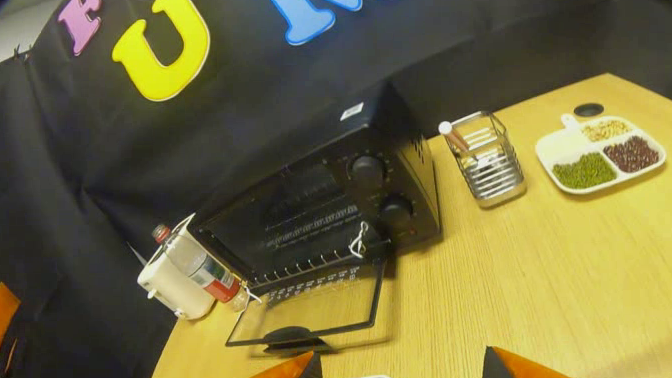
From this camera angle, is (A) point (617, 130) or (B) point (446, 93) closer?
(A) point (617, 130)

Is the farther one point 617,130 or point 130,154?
point 130,154

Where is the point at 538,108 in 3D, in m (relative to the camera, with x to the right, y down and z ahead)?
(0.374, -0.189, 0.509)

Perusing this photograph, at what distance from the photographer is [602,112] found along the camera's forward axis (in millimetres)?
380

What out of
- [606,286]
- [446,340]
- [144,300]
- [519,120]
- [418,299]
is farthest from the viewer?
[144,300]

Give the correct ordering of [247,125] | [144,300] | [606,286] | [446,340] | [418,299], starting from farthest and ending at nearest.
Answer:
[144,300]
[247,125]
[418,299]
[446,340]
[606,286]

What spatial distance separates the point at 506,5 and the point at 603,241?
51.0 centimetres

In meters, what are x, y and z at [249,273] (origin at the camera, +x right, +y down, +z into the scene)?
(-0.135, 0.139, 0.459)

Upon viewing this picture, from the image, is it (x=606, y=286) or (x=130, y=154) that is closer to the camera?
(x=606, y=286)

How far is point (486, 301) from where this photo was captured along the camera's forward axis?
0.261 metres

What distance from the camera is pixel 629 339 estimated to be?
13.5cm

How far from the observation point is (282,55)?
2.008ft

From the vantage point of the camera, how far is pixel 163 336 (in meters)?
1.017

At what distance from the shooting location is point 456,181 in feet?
1.545

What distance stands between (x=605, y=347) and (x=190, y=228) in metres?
0.515

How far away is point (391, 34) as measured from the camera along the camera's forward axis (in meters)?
0.543

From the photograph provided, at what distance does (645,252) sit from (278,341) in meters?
0.399

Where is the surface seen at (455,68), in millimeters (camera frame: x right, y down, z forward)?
(215, -270, 548)

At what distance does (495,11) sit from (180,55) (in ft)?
2.201

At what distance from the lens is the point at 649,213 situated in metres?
0.205

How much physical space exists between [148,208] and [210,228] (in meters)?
0.631

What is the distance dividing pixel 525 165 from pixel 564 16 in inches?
15.32

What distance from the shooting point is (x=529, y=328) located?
0.207m
